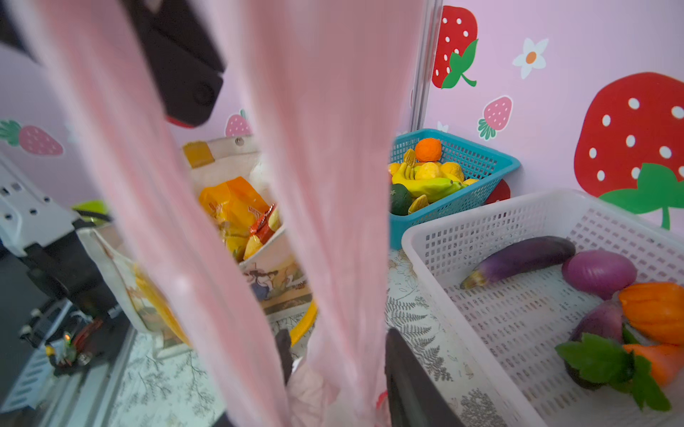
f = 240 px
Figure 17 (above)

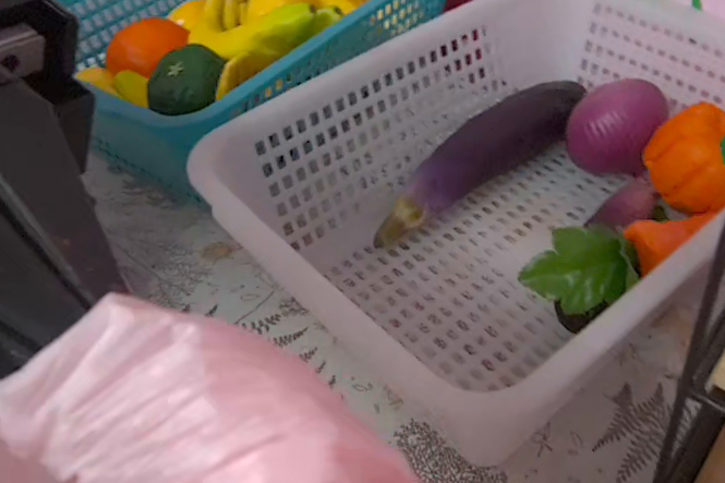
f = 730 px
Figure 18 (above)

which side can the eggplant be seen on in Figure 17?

Right

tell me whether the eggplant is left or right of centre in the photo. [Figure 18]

Right

